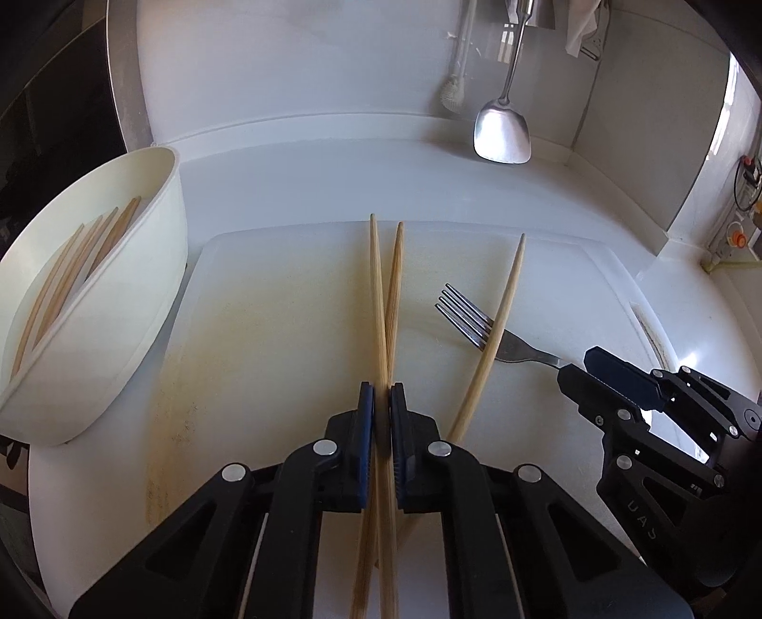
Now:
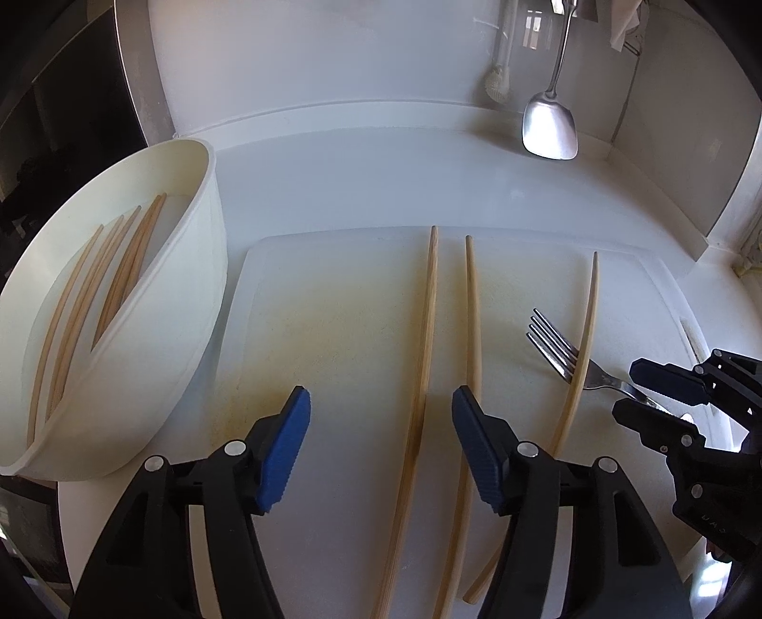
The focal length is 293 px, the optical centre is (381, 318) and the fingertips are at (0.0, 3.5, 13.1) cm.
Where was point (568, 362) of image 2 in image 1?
[482, 331]
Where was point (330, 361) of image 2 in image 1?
[259, 337]
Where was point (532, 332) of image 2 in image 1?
[443, 304]
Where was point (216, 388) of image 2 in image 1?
[165, 359]
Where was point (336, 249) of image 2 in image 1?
[280, 243]
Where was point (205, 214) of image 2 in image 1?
[166, 210]
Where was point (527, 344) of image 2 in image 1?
[441, 316]
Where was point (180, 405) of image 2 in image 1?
[136, 377]
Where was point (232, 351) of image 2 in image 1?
[179, 328]
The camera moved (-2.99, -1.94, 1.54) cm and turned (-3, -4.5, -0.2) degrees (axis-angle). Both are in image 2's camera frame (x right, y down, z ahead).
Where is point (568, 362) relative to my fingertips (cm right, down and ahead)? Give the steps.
Same point in image 1: (482, 331)
Lens distortion: too large to triangulate
Depth by eye ≈ 13.5 cm
Right of the camera ≈ 10.2 cm
Down from the camera ≈ 2.4 cm
From the fingertips = (right, down, depth) - fingertips = (10.2, 2.4, 13.5) - (0.0, 3.5, 13.1) = (10.2, -1.1, 0.4) cm
Between the fingers? no
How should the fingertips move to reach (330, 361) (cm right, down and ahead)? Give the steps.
Same point in image 1: (259, 337)
Lens distortion: too large to triangulate
Depth by eye ≈ 13.8 cm
Right of the camera = (x - centre x) × depth / focal length = (330 - 381) × 13.8 / 293 = -2.4 cm
Down from the camera = (y - centre y) × depth / focal length = (361 - 318) × 13.8 / 293 = 2.0 cm
From the fingertips = (right, down, depth) - fingertips = (-2.4, 2.0, 13.8) - (0.0, 3.5, 13.1) = (-2.4, -1.5, 0.7) cm
Between the fingers? maybe
